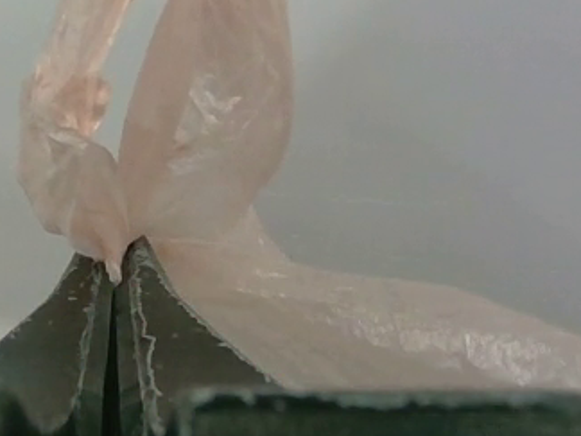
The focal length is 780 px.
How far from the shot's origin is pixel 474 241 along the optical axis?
83.1 cm

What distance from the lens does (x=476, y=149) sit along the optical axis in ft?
2.560

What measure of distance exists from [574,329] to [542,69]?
286mm

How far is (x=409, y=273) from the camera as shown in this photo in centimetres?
85.8

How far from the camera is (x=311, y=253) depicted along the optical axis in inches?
33.67

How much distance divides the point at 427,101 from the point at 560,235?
189mm

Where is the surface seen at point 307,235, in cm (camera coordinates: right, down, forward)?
(1.4, 1.8, 84.5)

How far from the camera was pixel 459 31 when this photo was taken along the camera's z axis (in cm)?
72.3

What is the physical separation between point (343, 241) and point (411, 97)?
0.562ft

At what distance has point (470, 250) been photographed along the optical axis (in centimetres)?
83.7

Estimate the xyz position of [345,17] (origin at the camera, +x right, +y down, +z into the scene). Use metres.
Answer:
(0.047, -0.184, 0.723)

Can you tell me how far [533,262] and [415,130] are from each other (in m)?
0.184

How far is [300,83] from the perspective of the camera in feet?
2.492

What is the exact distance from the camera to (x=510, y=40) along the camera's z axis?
28.51 inches

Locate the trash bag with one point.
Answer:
(183, 113)
